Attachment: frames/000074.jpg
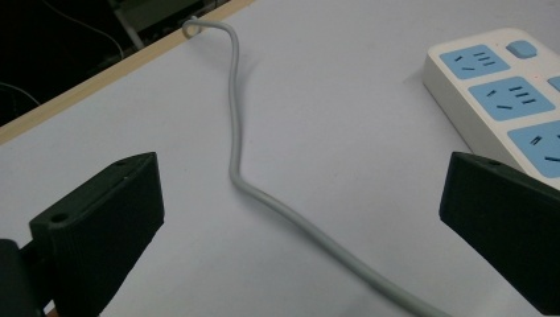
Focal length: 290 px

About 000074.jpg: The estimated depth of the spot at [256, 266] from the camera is 180 millimetres.
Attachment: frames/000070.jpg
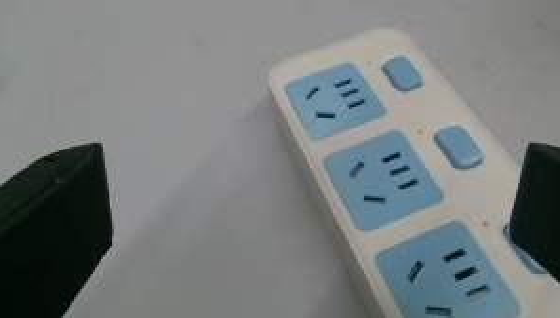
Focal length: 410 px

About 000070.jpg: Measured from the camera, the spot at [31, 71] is 252 millimetres away.
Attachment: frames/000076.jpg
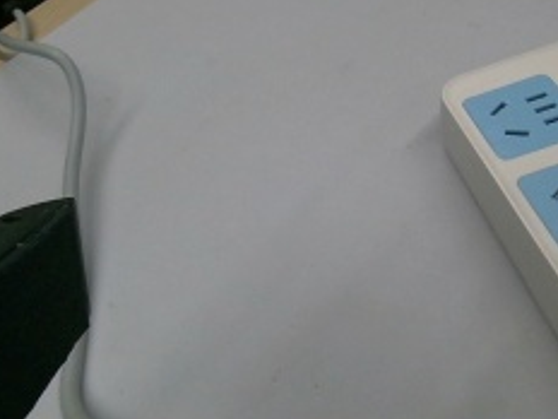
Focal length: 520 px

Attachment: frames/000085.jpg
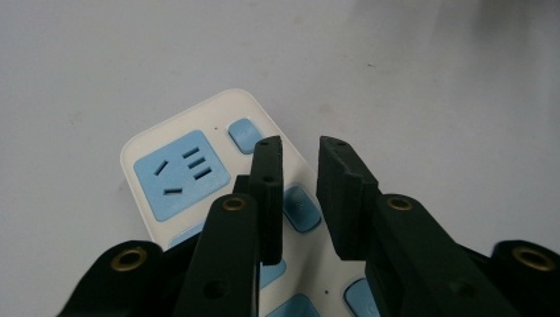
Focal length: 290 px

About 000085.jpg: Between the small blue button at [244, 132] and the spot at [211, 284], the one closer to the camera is the spot at [211, 284].
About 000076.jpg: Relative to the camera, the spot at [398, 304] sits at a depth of 187 millimetres.
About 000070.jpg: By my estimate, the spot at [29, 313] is 66 millimetres from the camera.
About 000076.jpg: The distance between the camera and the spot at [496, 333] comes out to 171 millimetres.
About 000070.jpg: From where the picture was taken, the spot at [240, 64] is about 235 millimetres away.
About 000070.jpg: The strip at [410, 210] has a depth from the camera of 148 millimetres.
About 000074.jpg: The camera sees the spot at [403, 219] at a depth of 177 millimetres.
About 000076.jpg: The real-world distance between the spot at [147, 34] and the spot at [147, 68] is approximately 35 millimetres.
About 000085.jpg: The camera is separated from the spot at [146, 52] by 204 millimetres.
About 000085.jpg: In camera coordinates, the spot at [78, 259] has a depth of 139 millimetres.
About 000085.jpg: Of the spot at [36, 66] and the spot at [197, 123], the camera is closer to the spot at [197, 123].
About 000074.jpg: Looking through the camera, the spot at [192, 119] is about 288 millimetres away.
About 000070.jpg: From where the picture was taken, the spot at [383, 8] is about 240 millimetres away.
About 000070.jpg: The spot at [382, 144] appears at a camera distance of 163 millimetres.
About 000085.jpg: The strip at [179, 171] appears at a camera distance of 125 millimetres.
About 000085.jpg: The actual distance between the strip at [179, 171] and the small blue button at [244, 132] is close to 33 millimetres.
